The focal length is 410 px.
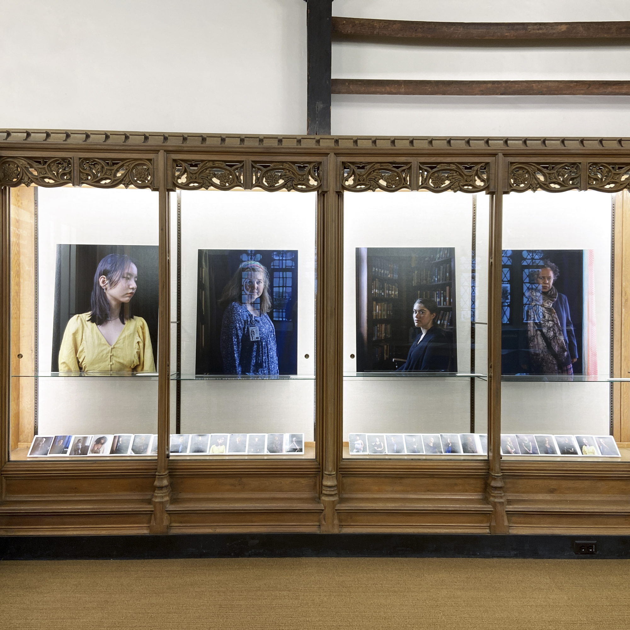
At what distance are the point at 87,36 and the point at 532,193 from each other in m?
3.27

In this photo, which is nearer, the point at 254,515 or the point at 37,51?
the point at 254,515

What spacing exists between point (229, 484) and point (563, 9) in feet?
13.3

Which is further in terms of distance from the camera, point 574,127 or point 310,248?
point 574,127

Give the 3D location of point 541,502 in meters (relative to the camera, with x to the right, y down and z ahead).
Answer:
(1.38, 1.15, 2.54)

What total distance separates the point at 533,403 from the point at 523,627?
4.06 ft

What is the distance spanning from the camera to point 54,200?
8.41 feet

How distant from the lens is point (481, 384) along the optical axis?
2609mm

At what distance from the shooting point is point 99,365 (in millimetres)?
2596

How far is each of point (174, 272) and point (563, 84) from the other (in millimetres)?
3079

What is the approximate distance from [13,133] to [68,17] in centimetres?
124

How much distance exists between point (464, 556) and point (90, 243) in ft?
9.74

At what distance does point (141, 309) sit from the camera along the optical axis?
257 centimetres

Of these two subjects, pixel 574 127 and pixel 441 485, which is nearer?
pixel 441 485

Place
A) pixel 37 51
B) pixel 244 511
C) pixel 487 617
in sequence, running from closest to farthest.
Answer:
pixel 487 617
pixel 244 511
pixel 37 51

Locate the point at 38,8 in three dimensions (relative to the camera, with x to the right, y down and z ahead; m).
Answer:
(-1.97, -2.18, 2.95)

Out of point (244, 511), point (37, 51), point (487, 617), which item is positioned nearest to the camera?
point (487, 617)

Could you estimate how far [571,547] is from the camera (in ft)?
8.15

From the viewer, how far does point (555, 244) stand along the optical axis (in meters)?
2.65

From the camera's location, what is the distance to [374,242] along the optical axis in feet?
8.59

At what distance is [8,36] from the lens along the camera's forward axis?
2.95 m

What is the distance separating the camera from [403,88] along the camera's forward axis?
303 cm

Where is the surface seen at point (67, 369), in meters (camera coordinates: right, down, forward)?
(-1.54, 0.34, 2.59)
